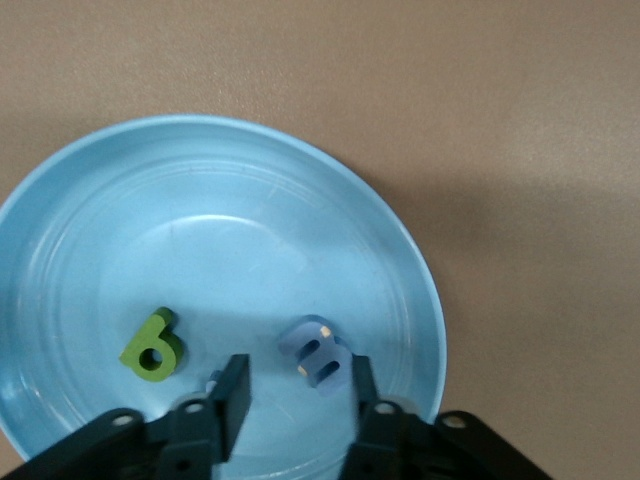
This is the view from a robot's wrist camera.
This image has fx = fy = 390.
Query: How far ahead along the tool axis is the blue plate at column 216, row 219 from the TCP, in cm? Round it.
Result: 1 centimetre ahead.
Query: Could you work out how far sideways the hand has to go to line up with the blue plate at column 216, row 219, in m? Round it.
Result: 0.04 metres left to line up with the blue plate at column 216, row 219.
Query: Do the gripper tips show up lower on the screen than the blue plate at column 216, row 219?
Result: Yes.
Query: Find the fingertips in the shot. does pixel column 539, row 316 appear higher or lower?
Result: In the shot, pixel column 539, row 316 appears higher than the fingertips.
